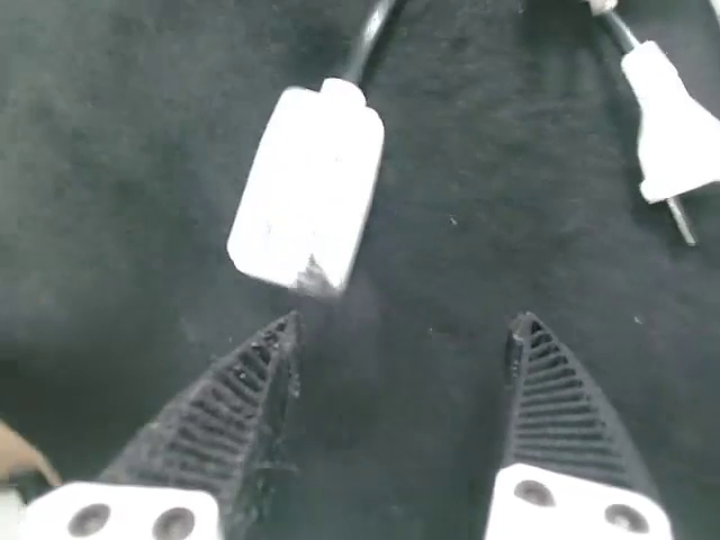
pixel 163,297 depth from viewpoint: 15.0 cm
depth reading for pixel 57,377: 14.9 cm
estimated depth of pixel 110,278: 15.1 cm
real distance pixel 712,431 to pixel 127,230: 17.4 cm
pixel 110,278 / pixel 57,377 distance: 3.2 cm
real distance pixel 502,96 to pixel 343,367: 9.1 cm
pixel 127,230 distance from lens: 15.2 cm
